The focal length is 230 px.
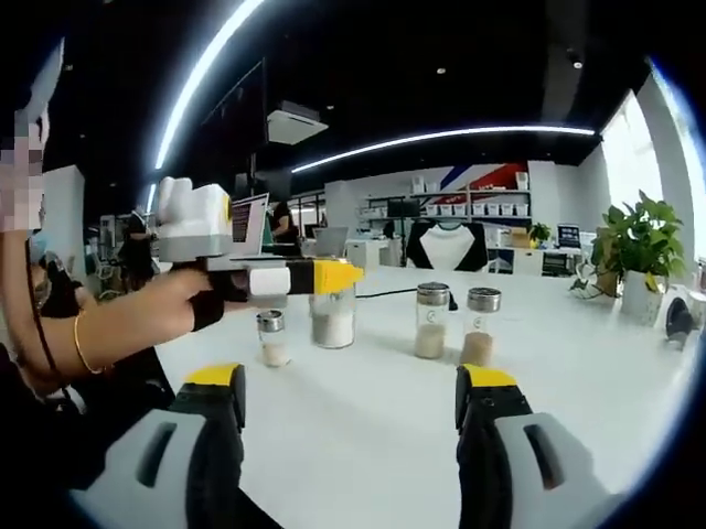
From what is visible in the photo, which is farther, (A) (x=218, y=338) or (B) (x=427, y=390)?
(A) (x=218, y=338)

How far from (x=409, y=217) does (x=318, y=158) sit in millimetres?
2355

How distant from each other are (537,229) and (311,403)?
3.168 metres

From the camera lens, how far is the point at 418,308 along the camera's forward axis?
0.358m

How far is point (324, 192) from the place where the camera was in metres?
5.656

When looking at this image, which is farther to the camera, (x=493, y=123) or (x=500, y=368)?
(x=493, y=123)

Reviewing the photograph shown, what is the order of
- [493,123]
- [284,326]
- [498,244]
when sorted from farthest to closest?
1. [493,123]
2. [498,244]
3. [284,326]

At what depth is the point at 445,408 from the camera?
0.755ft

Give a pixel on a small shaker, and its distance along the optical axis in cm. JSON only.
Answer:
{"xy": [269, 337], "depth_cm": 33.1}

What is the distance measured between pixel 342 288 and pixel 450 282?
0.798 metres

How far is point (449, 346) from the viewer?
38.5 cm

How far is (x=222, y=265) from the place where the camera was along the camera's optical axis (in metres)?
0.156

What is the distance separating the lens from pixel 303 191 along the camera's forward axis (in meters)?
5.690

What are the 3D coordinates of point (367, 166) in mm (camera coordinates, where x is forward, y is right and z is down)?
(5391, 439, -2389)

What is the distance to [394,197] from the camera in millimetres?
5417

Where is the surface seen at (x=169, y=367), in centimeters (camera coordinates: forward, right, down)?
(29.0, -32.3, 18.6)

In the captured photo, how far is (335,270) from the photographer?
189mm

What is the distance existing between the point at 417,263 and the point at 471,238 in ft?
1.124
